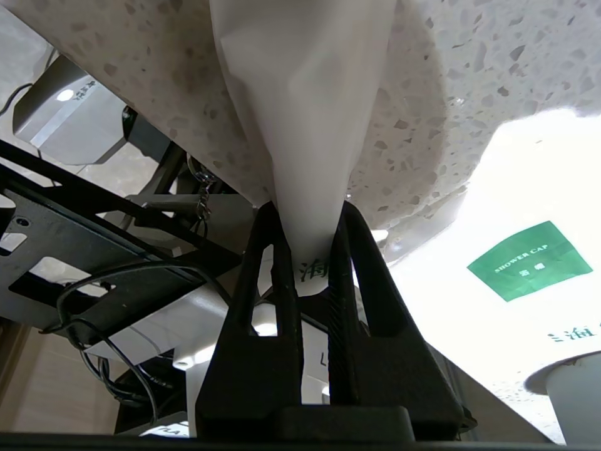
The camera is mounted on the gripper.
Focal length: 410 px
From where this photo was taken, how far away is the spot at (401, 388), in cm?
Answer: 7.5 cm
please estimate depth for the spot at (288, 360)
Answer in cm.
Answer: 8.1 cm
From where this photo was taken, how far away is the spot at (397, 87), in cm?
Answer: 9.6 cm
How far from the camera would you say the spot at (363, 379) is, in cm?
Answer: 7.6 cm
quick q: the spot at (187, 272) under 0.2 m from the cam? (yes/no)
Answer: no
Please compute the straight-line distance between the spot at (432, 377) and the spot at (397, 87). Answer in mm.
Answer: 63 mm
